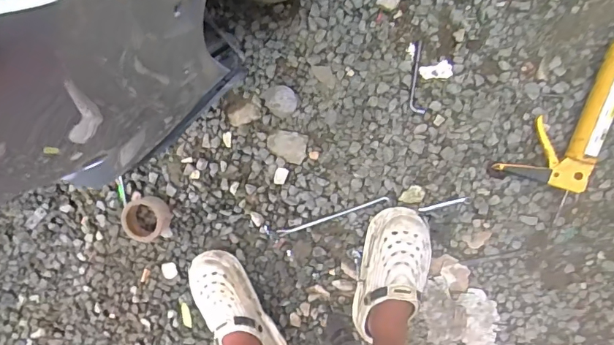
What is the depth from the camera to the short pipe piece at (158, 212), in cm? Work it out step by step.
Edge pixels: (120, 217), (172, 217)
True size across the view ≈ 11.5 cm
Apparent size = 172 - 120 = 52 px
Focal length ≈ 460 px
Distance from the camera = focal length * true size / apparent size = 460 * 11.5 / 52 = 101.7 cm
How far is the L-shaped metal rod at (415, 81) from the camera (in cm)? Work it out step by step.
Edge pixels: (414, 42), (419, 114)
True size across the view ≈ 14.2 cm
Apparent size = sqrt((419 - 414)^2 + (114 - 42)^2) = 72 px
Distance from the camera = focal length * true size / apparent size = 460 * 14.2 / 72 = 90.7 cm
